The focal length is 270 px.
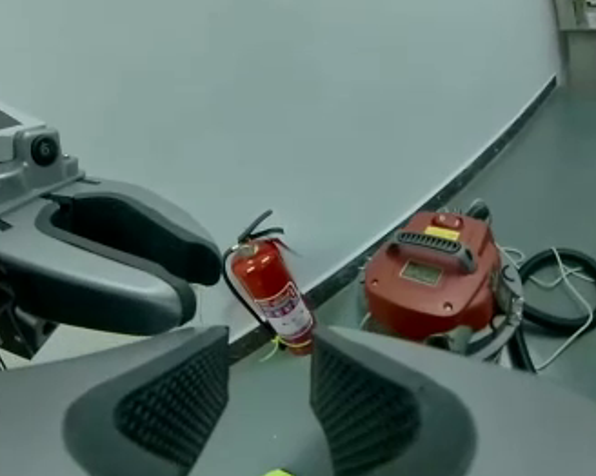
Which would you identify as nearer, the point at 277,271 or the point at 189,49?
the point at 189,49

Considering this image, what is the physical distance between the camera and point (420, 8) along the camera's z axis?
27.34 inches

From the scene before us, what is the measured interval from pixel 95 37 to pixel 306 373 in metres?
1.030

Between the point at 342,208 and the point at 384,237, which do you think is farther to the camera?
the point at 384,237

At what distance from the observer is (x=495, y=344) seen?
0.400 m

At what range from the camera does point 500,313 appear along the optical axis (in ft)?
1.316

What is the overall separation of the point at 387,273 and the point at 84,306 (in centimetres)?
43.9

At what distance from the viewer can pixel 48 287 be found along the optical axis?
0.248ft

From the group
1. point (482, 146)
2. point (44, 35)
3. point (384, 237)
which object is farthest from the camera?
point (482, 146)

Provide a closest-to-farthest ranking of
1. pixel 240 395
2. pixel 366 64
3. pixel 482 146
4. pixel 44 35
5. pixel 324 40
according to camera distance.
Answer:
1. pixel 44 35
2. pixel 324 40
3. pixel 366 64
4. pixel 240 395
5. pixel 482 146

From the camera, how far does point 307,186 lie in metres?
0.764

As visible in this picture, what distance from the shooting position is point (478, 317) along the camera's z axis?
0.384 meters

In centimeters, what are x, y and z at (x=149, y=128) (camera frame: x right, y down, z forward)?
(-32.5, -23.7, 51.2)

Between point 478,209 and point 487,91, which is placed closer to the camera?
point 478,209

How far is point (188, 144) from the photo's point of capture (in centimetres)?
56.6

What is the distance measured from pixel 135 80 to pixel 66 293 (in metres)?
0.579

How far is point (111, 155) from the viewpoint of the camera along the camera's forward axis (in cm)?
49.7

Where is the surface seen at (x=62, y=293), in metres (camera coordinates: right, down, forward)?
(-0.083, 0.023, 0.077)

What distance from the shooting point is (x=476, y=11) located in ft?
2.698

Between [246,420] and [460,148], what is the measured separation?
1275 mm

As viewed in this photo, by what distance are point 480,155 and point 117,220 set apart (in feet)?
4.739

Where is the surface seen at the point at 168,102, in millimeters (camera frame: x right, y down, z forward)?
(-284, -294, 507)

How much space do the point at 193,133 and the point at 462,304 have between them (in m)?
0.611
